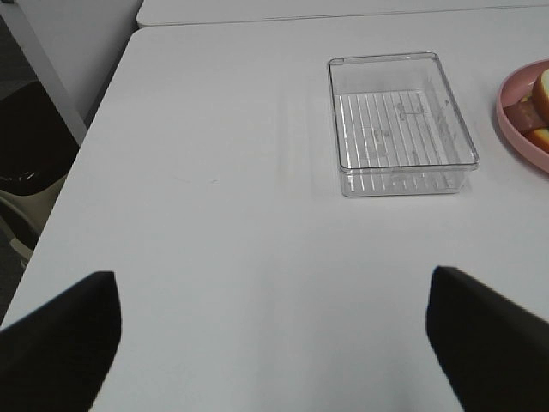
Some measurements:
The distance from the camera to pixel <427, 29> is 649mm.
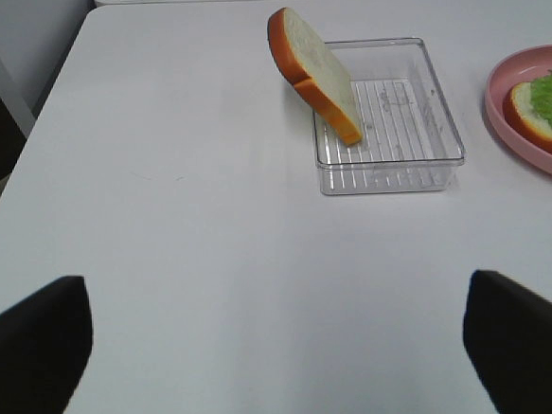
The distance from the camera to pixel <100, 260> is 420mm.
